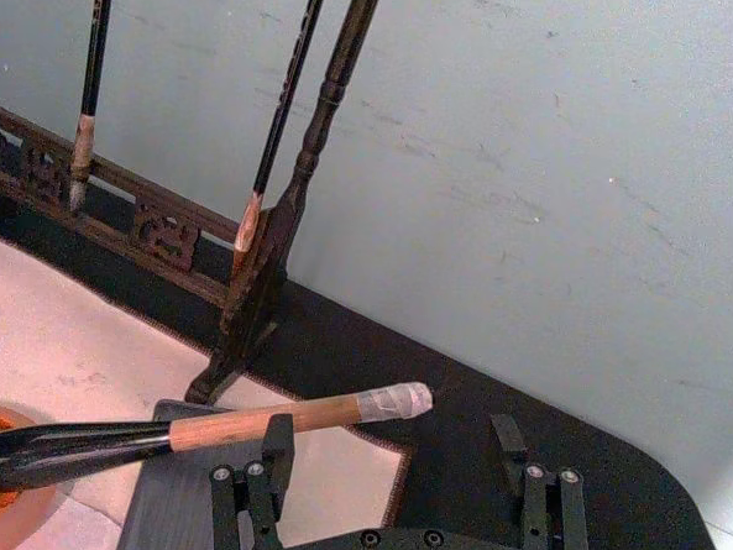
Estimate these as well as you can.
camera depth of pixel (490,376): 18 inches.
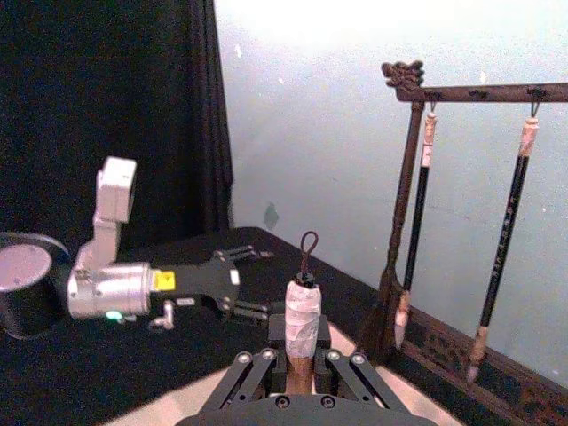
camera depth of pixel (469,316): 20 inches.
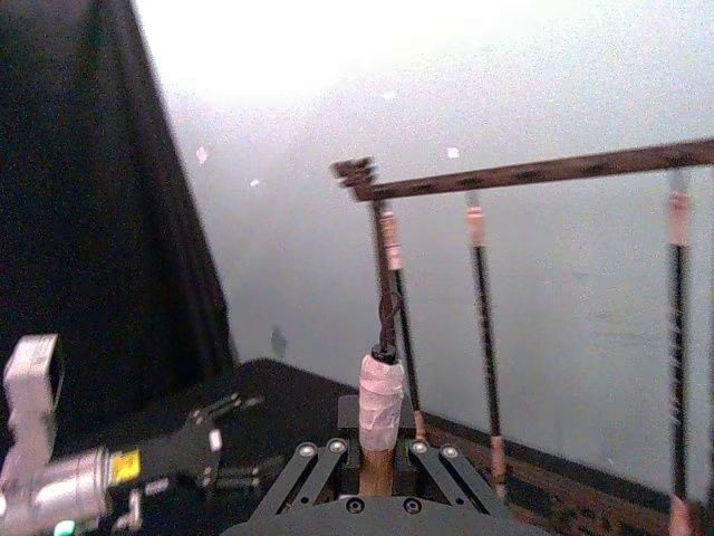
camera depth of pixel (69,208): 34 inches.
